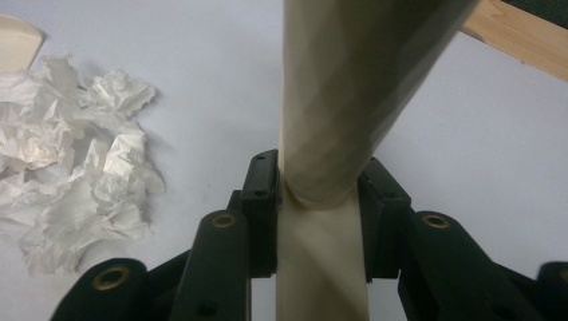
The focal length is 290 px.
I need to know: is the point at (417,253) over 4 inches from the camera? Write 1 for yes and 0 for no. 0
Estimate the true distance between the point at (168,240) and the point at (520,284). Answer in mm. about 162 millimeters
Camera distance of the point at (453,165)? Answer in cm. about 19.8 centimeters
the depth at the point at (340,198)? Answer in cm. about 8.4 centimeters
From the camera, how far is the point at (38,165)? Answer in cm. about 17.7 centimeters
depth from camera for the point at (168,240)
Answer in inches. about 6.7 inches
